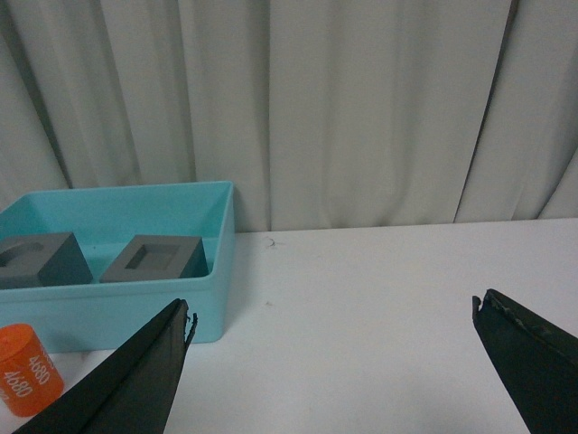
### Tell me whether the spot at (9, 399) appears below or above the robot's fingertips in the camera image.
In the camera image, the spot at (9, 399) is below the robot's fingertips.

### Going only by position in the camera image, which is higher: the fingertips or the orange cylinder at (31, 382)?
In the camera image, the fingertips appear higher than the orange cylinder at (31, 382).

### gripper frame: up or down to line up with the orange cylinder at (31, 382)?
Shift down.

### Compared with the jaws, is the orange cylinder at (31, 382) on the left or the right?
I'm going with left.

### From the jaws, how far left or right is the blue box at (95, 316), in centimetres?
21.3 cm left.

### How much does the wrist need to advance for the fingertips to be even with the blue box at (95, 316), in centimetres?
19.9 cm forward.

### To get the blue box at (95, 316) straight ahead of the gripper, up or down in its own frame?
Move the gripper down.

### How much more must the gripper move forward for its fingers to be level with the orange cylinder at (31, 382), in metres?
The orange cylinder at (31, 382) is 0.134 m ahead.

